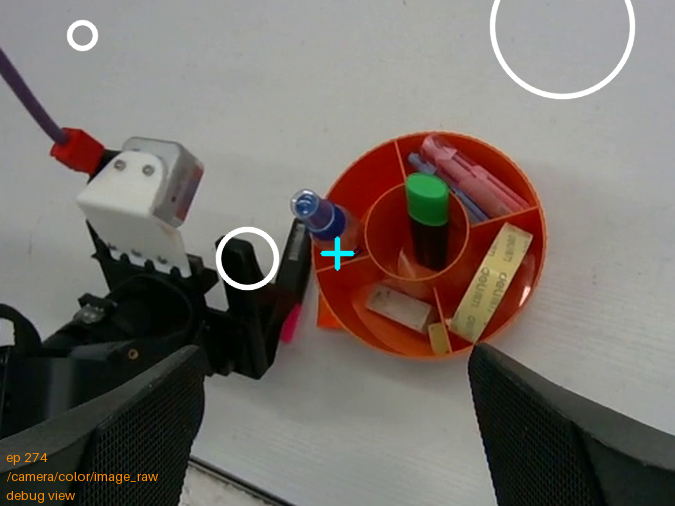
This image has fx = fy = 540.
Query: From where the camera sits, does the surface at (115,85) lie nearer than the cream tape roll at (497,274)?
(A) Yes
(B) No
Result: (B)
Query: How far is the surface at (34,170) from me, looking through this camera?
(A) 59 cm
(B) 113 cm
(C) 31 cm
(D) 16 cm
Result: (A)
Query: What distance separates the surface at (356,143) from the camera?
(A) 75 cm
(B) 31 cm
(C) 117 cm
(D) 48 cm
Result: (D)
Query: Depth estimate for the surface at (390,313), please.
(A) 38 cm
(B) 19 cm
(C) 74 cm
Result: (A)
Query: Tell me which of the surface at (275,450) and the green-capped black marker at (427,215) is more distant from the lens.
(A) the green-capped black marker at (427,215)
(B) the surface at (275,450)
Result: (B)
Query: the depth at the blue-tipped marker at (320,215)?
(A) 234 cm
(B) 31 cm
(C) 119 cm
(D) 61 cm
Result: (B)
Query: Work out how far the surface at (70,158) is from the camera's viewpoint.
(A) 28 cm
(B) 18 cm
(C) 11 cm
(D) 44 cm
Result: (A)
